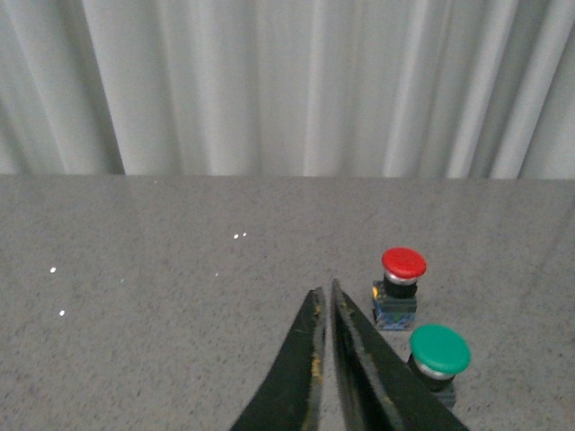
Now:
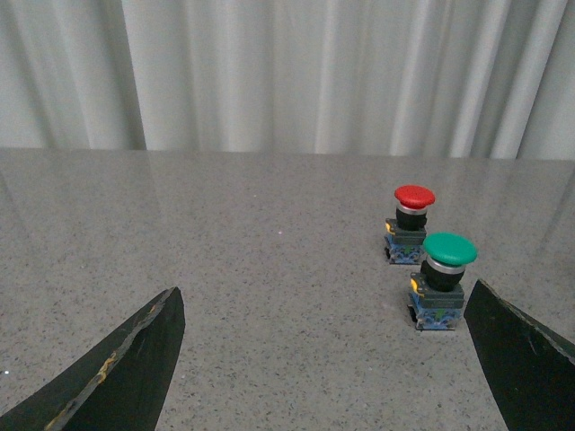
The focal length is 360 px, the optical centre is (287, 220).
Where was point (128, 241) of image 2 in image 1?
[96, 303]
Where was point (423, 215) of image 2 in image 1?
[413, 284]
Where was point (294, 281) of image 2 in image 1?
[271, 357]
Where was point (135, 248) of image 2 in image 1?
[102, 312]
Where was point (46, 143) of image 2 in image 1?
[19, 167]
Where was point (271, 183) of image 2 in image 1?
[255, 218]
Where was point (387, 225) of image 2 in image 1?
[374, 290]
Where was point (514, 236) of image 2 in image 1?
[513, 287]
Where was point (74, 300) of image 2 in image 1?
[28, 389]
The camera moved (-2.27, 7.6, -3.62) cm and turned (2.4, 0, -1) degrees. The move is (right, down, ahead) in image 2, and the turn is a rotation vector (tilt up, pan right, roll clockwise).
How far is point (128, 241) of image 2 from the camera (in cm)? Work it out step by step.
In image 1: (96, 303)
Lens distortion: small
Without the rotation = (96, 303) rotated by (-2.4, 0, 1) degrees = (92, 316)
Parallax in y = 316 − 241 = 75 px
Pixels from centre = 316 − 220 = 96 px
Depth = (focal length × move down − pixels from centre × move ahead) ÷ parallax = (360 × 7.6 − 96 × (-3.62)) ÷ 75 = (2736 − (-347.52)) ÷ 75 = 3083.52 ÷ 75 = 41.1 cm
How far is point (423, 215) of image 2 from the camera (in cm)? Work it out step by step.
In image 1: (413, 284)
Lens distortion: small
Without the rotation = (413, 284) rotated by (-2.4, 0, 1) degrees = (413, 302)
Parallax in y = 302 − 215 = 87 px
Pixels from centre = 302 − 220 = 82 px
Depth = (focal length × move down − pixels from centre × move ahead) ÷ parallax = (360 × 7.6 − 82 × (-3.62)) ÷ 87 = (2736 − (-296.84)) ÷ 87 = 3032.84 ÷ 87 = 34.9 cm
